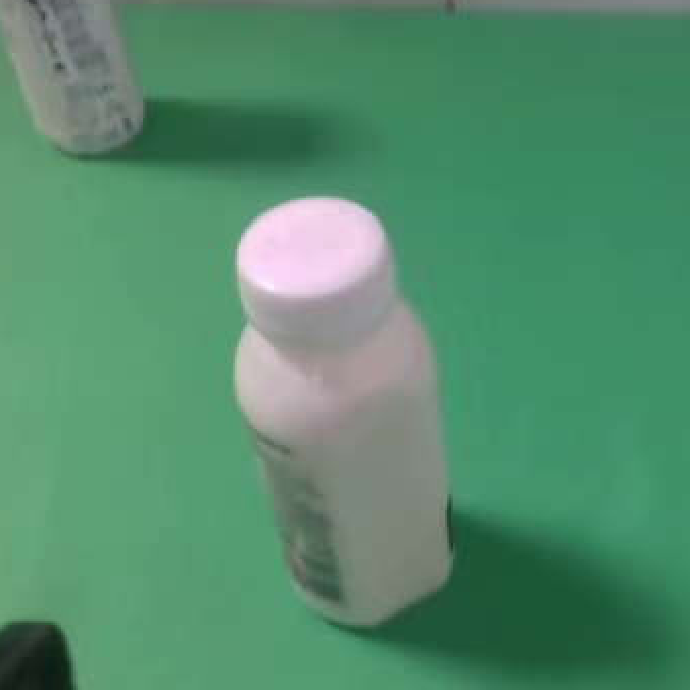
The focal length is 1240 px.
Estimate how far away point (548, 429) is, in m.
0.461
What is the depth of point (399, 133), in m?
0.587
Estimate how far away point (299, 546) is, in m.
0.371
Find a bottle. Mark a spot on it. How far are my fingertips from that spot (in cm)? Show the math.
Where the fingertips would meet: at (530, 660), depth ≈ 12.0 cm
Bottle: at (335, 378), depth ≈ 31.3 cm
Ahead = object depth - fingertip depth = 31.3 - 12.0 = 19.3 cm
Right of the fingertips ≈ -4.5 cm
Down from the fingertips ≈ -2.3 cm
Distance = √(ahead² + right² + down²) = √(19.3² + (-4.5)² + (-2.3)²) = 20.0 cm
